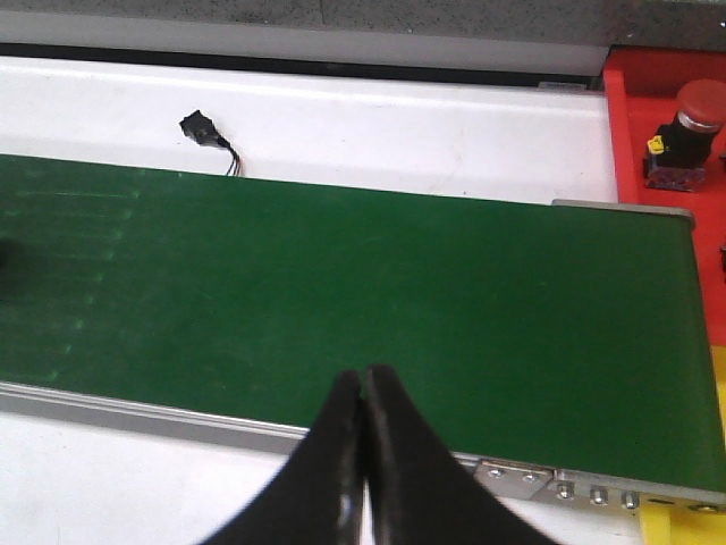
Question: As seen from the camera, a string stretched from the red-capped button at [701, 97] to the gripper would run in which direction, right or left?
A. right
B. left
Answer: B.

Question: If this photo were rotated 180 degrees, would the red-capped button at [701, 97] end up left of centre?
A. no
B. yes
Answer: B.

